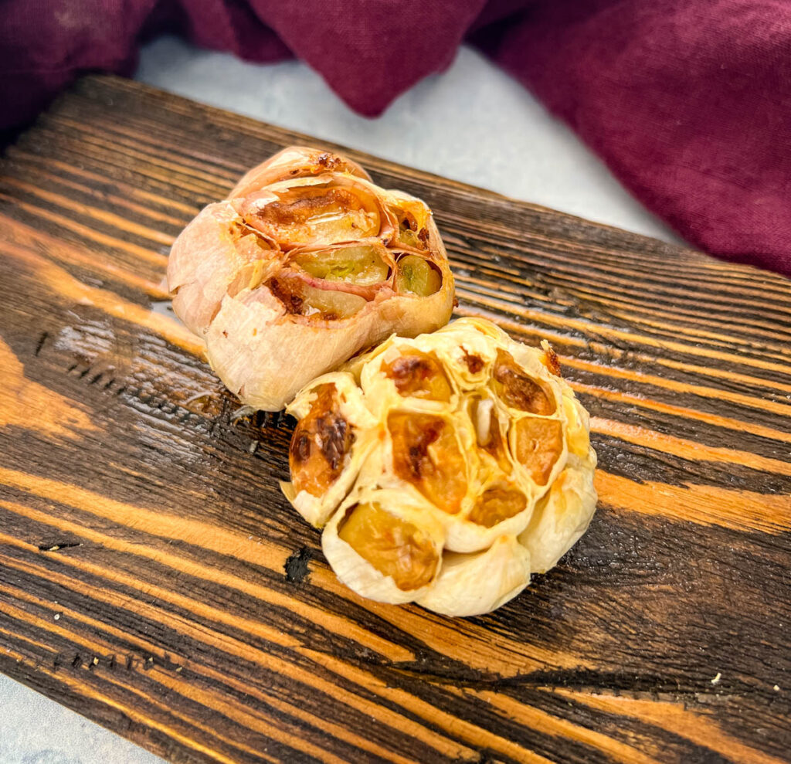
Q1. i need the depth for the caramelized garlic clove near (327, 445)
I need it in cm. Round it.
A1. 21 centimeters

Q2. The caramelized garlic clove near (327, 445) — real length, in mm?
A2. 28 millimeters

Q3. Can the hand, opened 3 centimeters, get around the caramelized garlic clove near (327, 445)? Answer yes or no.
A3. Yes

